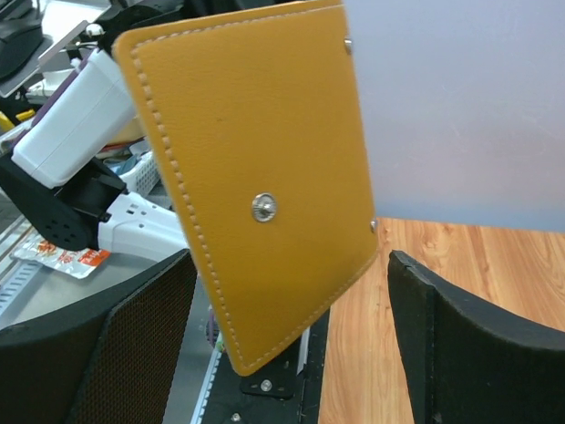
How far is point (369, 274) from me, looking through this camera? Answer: 64 centimeters
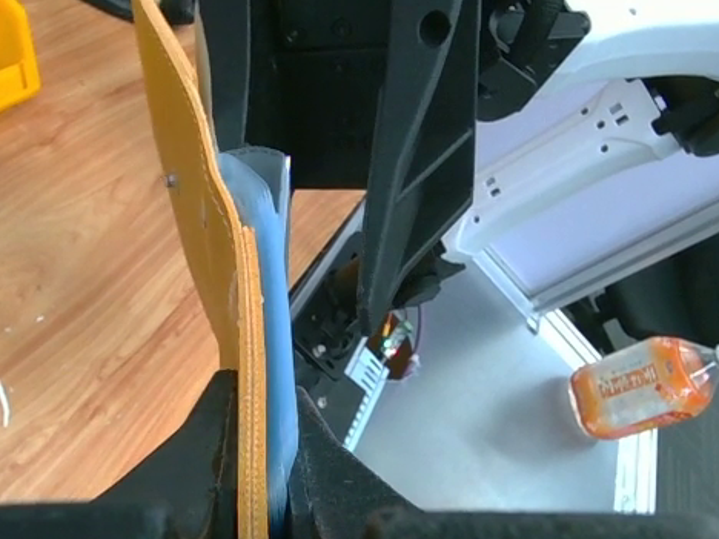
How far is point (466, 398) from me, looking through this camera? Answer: 78 centimeters
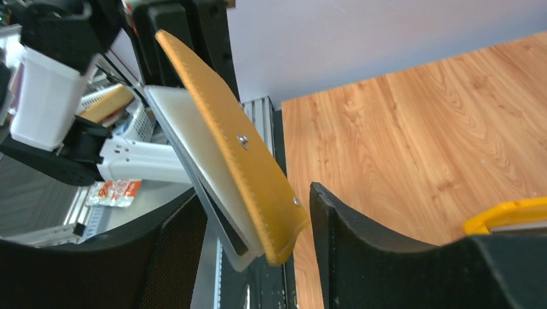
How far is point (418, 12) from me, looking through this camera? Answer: 59 centimeters
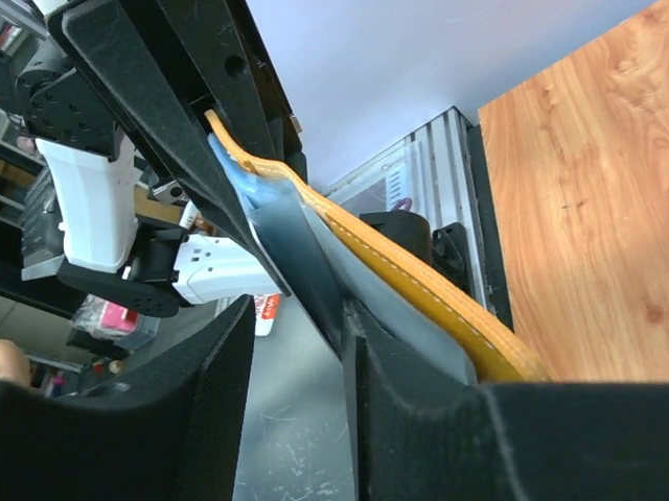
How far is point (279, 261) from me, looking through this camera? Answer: 13 centimeters
